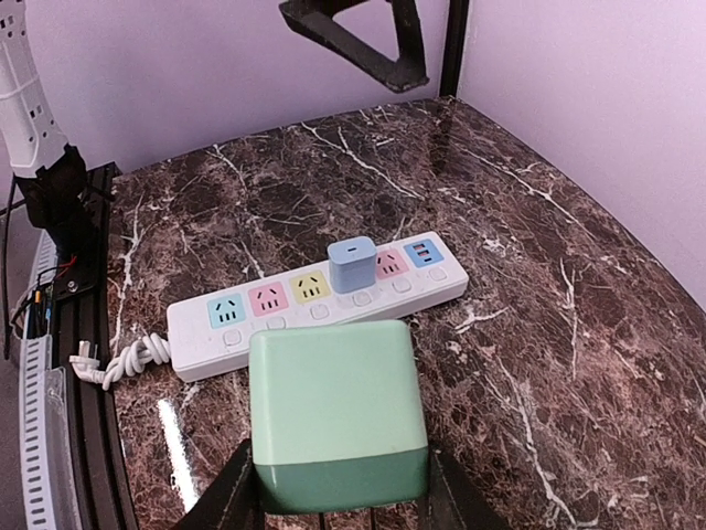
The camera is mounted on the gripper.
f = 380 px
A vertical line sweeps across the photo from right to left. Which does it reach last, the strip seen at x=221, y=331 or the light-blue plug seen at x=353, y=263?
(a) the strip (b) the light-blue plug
a
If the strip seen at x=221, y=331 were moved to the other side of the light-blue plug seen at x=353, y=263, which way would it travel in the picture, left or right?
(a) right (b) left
a
